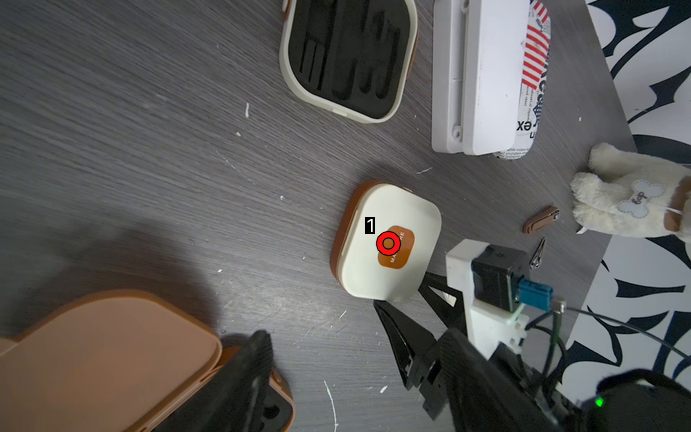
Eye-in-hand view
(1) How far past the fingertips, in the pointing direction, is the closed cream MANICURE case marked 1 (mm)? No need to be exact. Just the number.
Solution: 129
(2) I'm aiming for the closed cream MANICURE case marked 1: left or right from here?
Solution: right
